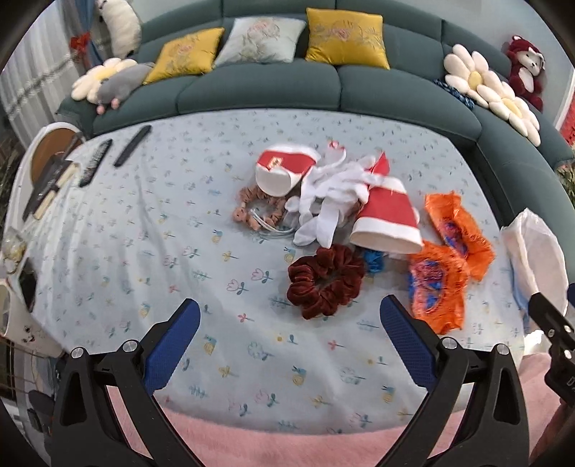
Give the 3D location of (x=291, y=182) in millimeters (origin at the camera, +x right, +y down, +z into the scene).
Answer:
(4, -64, 269)

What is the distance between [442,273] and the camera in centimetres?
21.7

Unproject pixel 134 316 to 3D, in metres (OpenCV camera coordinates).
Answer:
(-0.193, 0.104, 0.215)

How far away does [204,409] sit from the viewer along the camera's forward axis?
163 millimetres

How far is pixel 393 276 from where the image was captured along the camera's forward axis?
0.797 feet

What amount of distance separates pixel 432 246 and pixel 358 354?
161mm

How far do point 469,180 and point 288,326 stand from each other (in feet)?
1.47

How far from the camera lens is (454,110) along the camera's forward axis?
665 millimetres

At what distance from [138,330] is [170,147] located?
371mm

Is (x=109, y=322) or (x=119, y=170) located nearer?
(x=109, y=322)

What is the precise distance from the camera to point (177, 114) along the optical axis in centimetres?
80.9

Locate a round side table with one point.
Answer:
(50, 154)

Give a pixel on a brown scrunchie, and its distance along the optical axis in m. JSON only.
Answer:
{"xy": [255, 212], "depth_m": 0.297}

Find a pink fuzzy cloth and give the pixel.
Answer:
[287,445]

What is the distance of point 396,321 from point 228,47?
131.6 centimetres

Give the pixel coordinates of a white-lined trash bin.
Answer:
(535, 251)

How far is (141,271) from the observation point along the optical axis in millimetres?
249

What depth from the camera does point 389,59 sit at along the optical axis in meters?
0.87

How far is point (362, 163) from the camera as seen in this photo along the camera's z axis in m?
0.29

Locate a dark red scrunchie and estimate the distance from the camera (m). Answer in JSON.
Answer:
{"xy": [325, 280], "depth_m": 0.236}

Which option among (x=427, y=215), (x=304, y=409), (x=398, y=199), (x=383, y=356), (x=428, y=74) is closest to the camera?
(x=304, y=409)

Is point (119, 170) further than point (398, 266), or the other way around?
point (119, 170)
